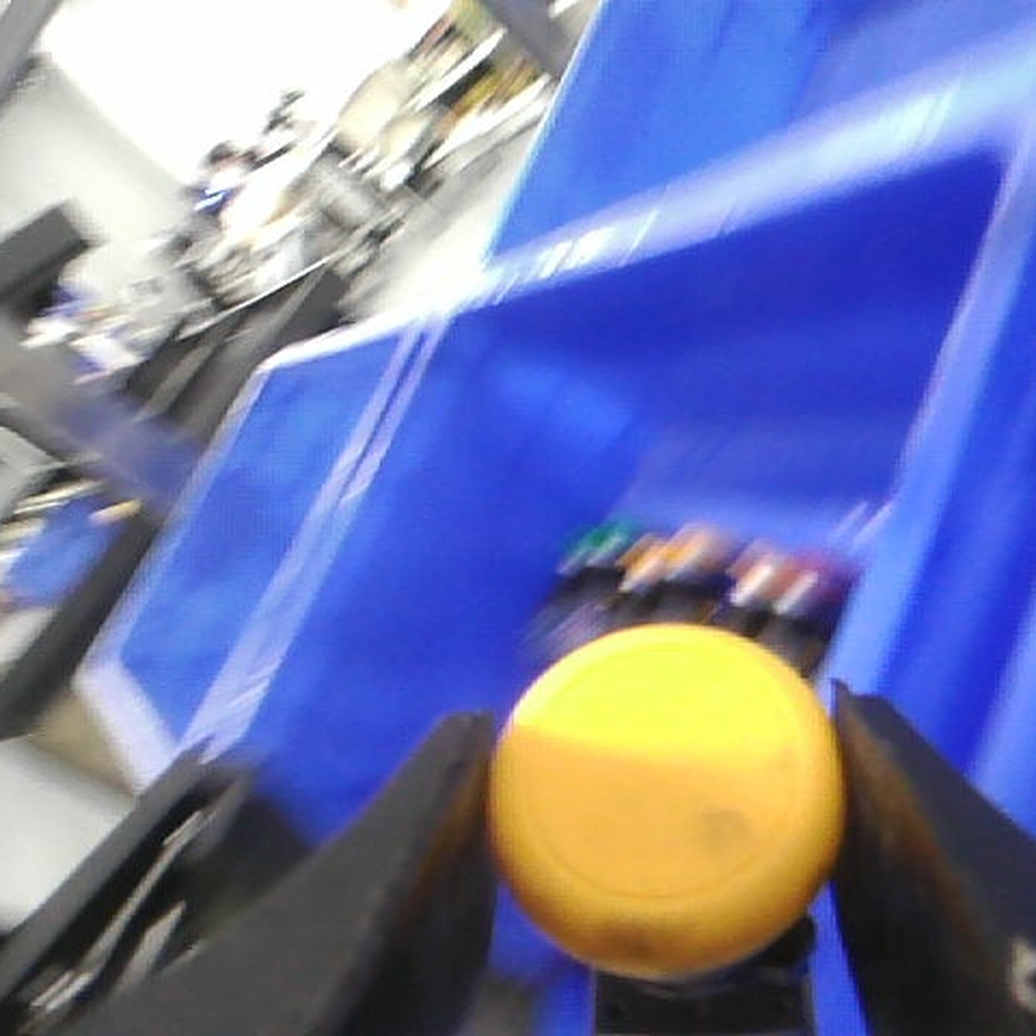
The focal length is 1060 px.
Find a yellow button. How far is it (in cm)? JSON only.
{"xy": [665, 771], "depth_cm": 9.8}
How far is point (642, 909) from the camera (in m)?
0.091
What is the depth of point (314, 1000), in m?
0.065
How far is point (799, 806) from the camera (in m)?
0.095
